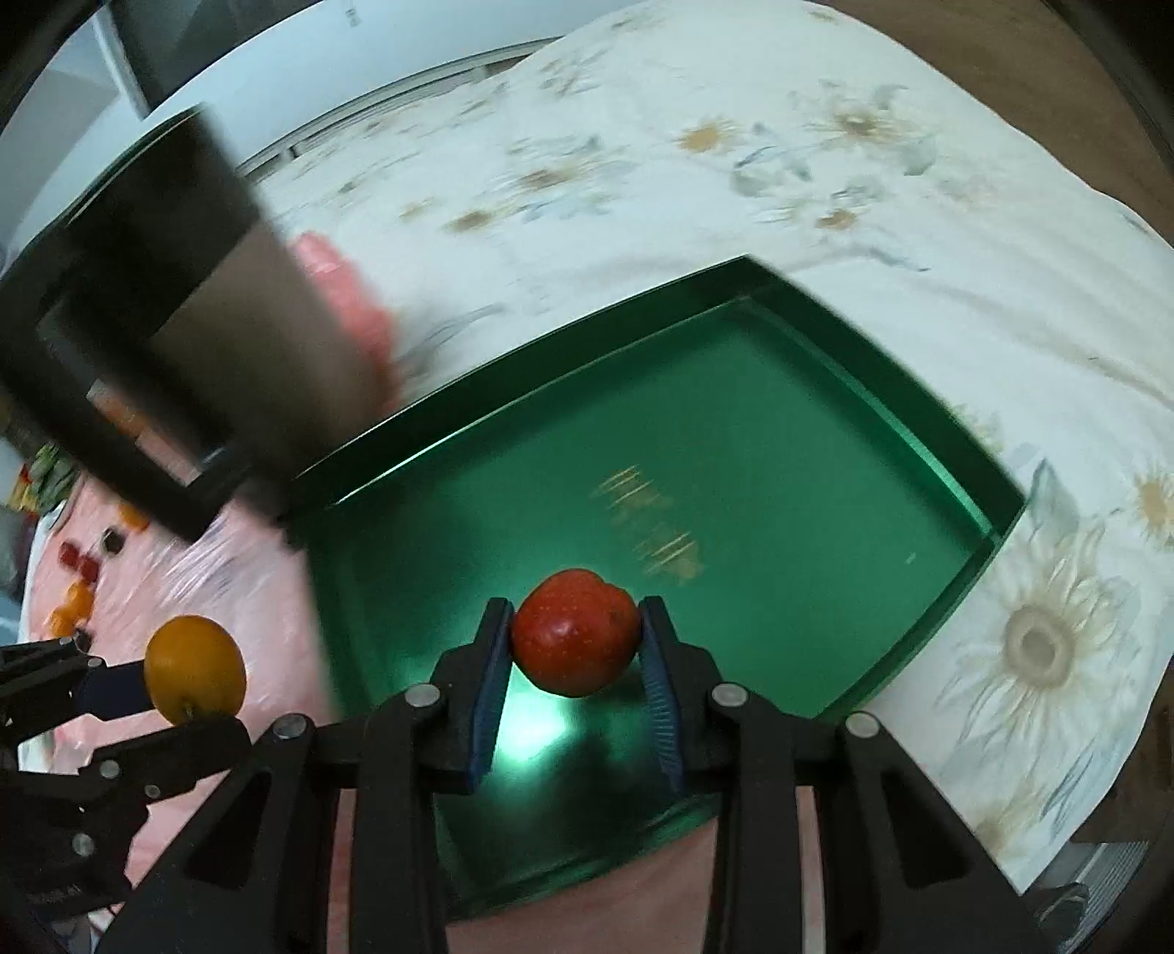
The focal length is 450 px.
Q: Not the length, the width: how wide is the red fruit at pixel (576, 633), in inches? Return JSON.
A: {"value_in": 1.2}
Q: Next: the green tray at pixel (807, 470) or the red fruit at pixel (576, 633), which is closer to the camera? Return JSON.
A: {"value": "red fruit"}
